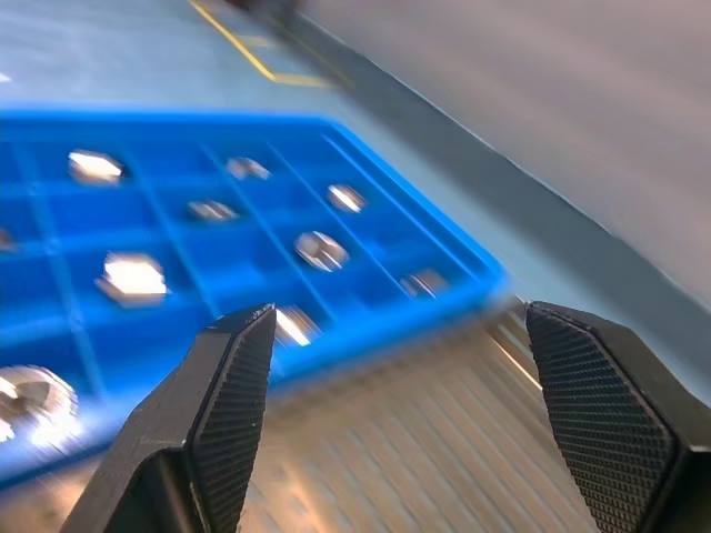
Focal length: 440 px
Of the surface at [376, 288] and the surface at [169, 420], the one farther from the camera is the surface at [376, 288].
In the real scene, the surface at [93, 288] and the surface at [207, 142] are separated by 152 mm, point to point.
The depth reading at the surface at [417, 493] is 237 mm.
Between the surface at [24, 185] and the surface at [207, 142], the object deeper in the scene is the surface at [207, 142].
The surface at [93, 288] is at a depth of 262 mm.
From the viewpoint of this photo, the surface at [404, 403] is 274 mm away.
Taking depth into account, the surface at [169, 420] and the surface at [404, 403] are 230 mm apart.
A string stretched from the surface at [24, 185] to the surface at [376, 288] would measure 249 mm.
